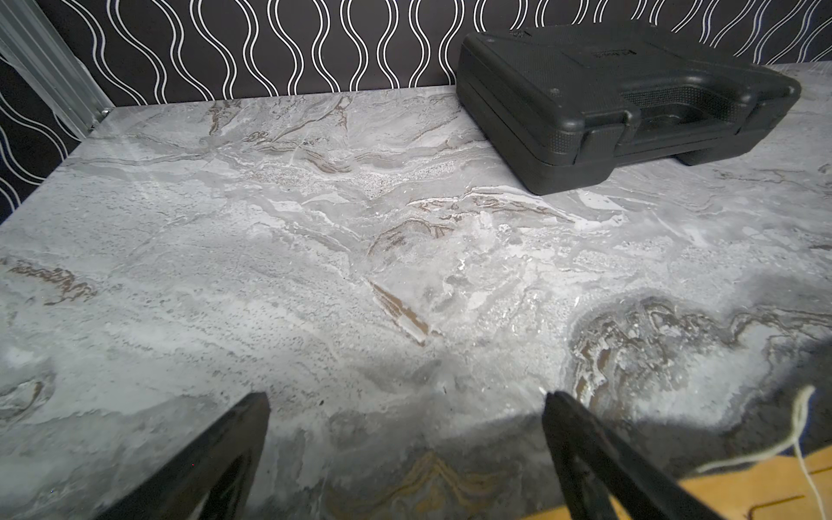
The arm's lateral step to align the jaws with the tool case seen at <584, 89> is 5.2 in right.
Counting only the direction the gripper points, the tool case seen at <584, 89> is ahead of the jaw tips by 7.2 in.
In the camera picture, the vertical way to aim at the tool case seen at <584, 89> is up.
